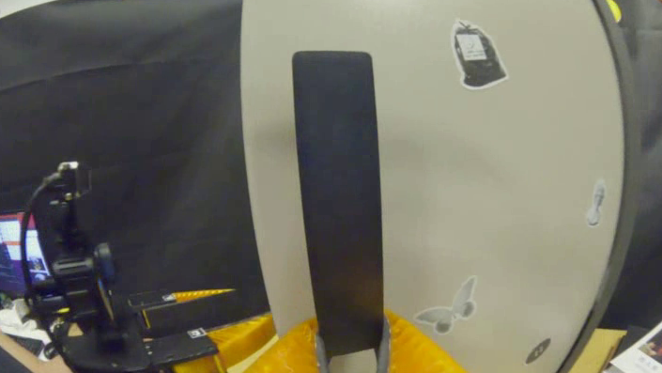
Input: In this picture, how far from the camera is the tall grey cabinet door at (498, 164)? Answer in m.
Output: Roughly 0.166 m from the viewpoint.
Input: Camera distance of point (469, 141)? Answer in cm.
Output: Around 15.9 cm.
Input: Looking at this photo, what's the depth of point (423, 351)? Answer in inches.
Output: Around 3.7 in.
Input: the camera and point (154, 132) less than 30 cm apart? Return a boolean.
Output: false
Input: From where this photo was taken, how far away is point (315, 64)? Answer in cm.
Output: The camera is 9.5 cm from point (315, 64).
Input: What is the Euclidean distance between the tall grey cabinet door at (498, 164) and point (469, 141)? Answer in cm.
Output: 2.9 cm
